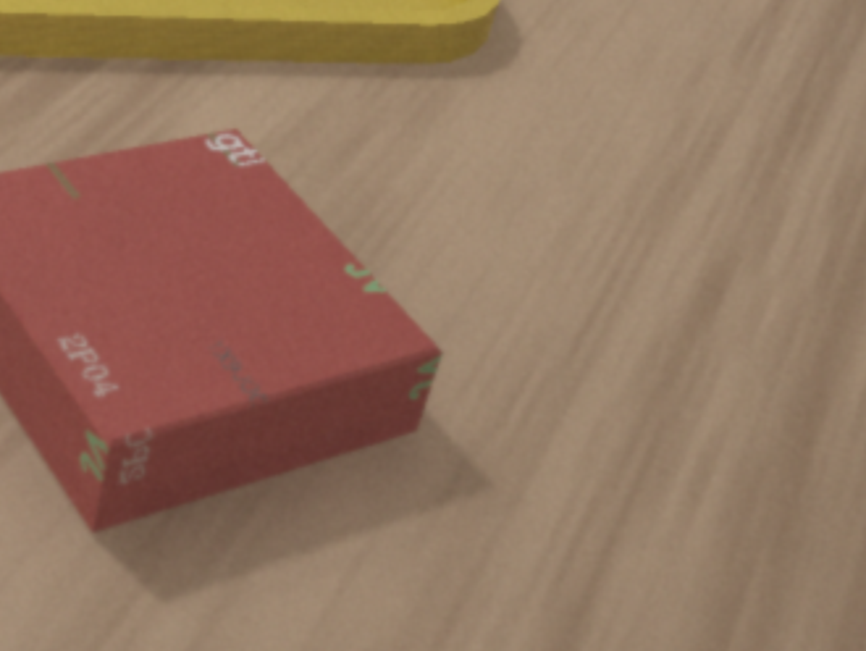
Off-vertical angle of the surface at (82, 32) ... 0°
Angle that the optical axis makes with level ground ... 37°
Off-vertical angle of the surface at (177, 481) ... 0°
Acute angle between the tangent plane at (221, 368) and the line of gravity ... 90°
